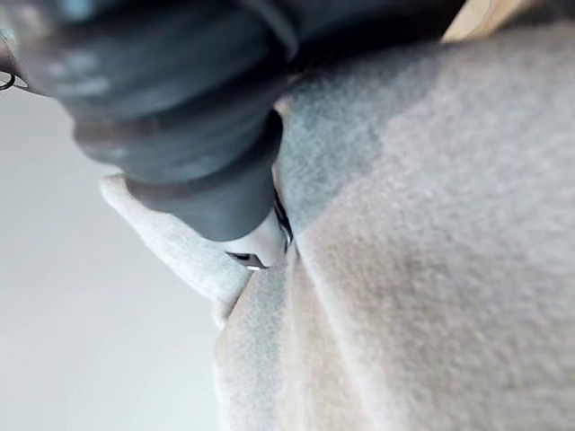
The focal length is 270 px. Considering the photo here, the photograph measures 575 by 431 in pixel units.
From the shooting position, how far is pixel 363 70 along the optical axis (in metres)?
0.10

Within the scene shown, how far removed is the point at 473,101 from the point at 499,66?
0.01 metres

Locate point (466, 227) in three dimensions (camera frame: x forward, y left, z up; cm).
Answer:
(8.1, -5.6, -0.1)

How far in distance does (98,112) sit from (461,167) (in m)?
0.11

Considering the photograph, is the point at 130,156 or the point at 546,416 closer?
the point at 546,416

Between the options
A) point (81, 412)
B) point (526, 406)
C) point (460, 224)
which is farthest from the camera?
point (81, 412)

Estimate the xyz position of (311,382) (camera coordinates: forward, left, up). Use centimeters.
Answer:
(10.0, -1.1, -5.8)

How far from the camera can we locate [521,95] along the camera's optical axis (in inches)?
2.93

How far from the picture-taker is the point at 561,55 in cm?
6.9

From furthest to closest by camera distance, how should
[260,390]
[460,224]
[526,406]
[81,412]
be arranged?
[81,412] → [260,390] → [460,224] → [526,406]

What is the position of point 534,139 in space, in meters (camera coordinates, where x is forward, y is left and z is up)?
(0.073, -0.069, 0.023)

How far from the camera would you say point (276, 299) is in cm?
11.2

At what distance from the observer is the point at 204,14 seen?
2.59 inches

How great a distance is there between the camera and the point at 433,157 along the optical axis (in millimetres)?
87

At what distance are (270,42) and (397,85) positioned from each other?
0.152 feet

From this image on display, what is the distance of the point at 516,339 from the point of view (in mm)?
66

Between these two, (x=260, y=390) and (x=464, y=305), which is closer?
(x=464, y=305)

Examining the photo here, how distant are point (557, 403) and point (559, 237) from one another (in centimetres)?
4.0

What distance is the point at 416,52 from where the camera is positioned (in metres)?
0.09

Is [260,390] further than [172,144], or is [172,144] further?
[260,390]

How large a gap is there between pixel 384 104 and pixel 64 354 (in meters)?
0.84

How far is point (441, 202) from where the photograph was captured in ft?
0.28
